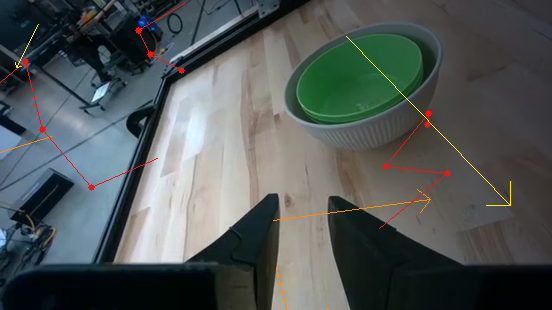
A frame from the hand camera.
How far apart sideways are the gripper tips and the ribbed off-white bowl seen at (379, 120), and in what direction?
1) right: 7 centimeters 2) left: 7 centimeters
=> 1
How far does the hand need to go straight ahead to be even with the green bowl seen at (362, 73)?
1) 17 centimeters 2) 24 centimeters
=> 2
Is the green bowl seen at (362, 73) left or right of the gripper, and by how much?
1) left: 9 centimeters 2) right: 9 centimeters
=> 2
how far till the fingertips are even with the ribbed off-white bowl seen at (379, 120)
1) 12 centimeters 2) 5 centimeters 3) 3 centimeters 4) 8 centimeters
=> 1
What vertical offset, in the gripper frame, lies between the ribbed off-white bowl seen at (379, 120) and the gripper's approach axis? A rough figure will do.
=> up: 1 centimeter
